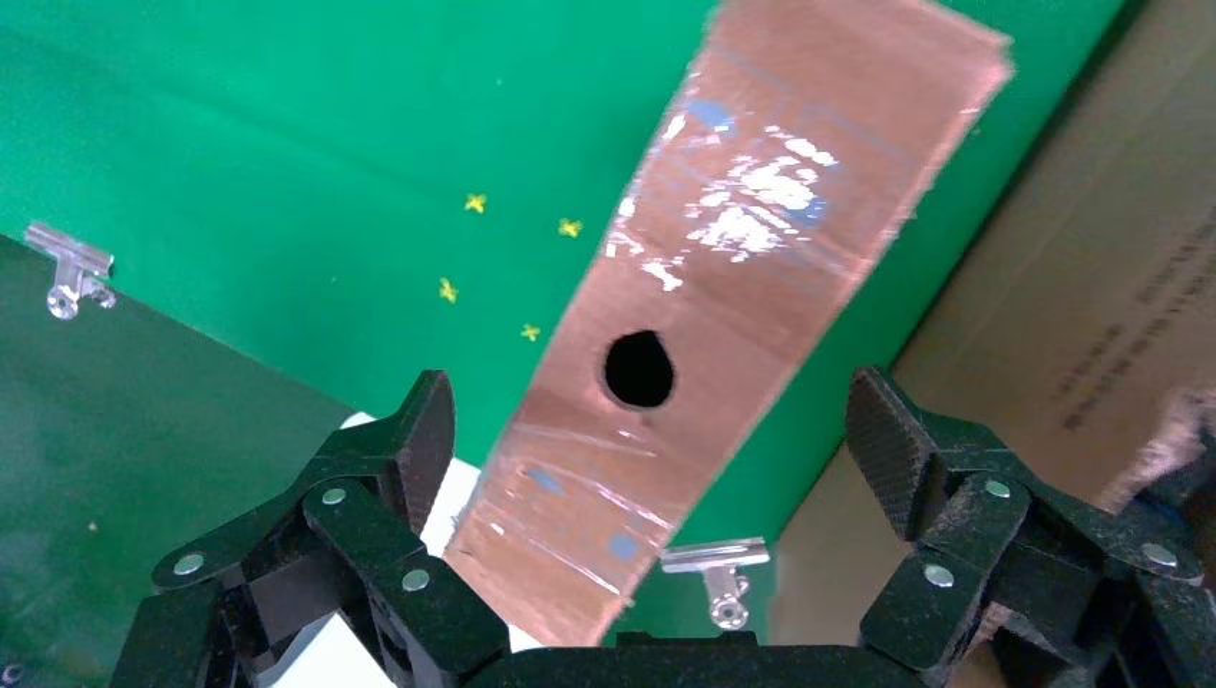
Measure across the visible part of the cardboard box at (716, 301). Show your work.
True size: about 5.3 cm
Edges: (610, 227), (802, 361)
Size in pixels = sqrt((802 - 610)^2 + (361 - 227)^2) = 234 px
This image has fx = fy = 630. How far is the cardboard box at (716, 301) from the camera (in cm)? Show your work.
Distance = focal length * true size / size in pixels = 630 * 5.3 / 234 = 14.3 cm
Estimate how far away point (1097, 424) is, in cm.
20.0
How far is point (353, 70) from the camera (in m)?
0.367
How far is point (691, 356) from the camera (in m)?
0.146
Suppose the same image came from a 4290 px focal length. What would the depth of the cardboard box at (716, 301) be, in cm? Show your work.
Distance = focal length * true size / size in pixels = 4290 * 5.3 / 234 = 97.2 cm
